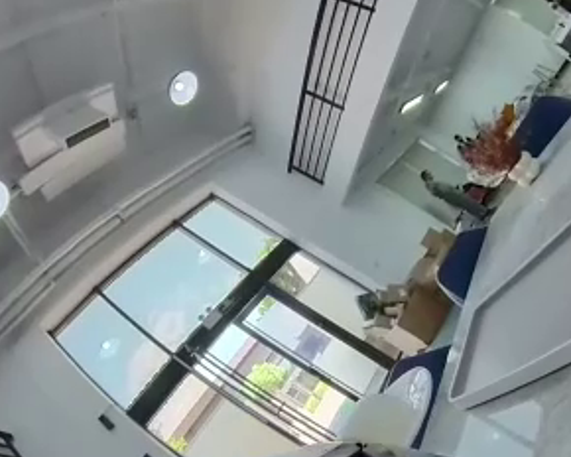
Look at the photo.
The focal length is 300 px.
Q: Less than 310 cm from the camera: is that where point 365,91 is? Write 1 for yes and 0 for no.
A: 0
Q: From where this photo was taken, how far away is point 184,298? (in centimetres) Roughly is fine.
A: ~404 cm
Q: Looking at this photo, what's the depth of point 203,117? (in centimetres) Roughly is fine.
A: ~543 cm
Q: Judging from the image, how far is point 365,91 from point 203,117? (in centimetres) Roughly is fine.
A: ~283 cm
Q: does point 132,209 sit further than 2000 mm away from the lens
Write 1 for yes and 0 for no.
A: 1
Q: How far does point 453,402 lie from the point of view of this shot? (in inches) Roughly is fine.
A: ~15 in
